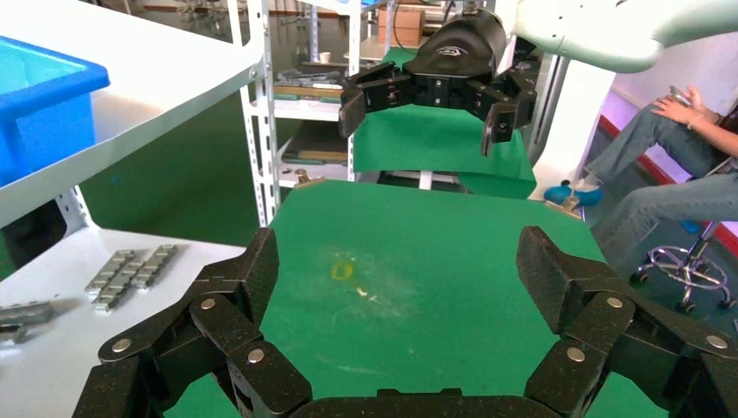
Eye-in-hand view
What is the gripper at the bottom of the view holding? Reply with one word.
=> Nothing
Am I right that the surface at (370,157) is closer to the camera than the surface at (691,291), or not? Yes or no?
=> yes
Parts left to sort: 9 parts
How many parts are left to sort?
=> There are 9 parts left to sort.
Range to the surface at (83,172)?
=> about 30.2 centimeters
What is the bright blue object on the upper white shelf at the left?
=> It is a blue plastic bin.
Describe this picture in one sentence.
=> A robot gripper is open over a green surface in a workshop, with white shelves to the left, another robot arm ahead and people sitting off to the right.
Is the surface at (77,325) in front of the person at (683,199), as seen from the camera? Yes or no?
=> yes
